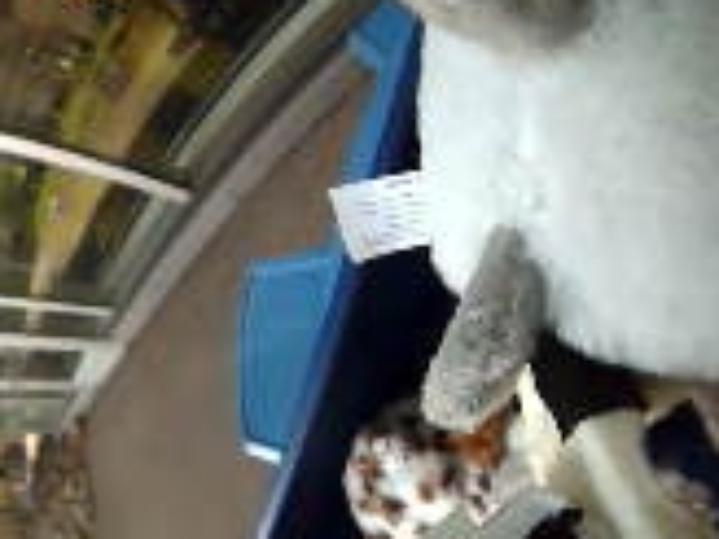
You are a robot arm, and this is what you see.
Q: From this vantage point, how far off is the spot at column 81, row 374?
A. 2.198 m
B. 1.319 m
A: A. 2.198 m
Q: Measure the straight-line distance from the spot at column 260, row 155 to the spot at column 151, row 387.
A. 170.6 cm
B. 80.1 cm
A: A. 170.6 cm
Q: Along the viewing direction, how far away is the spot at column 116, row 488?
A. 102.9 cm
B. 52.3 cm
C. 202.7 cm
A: C. 202.7 cm
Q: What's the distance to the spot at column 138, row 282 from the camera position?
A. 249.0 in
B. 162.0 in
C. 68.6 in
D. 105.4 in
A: C. 68.6 in
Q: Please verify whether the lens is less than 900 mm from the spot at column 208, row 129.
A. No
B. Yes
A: A. No
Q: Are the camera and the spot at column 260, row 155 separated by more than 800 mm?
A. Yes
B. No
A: A. Yes
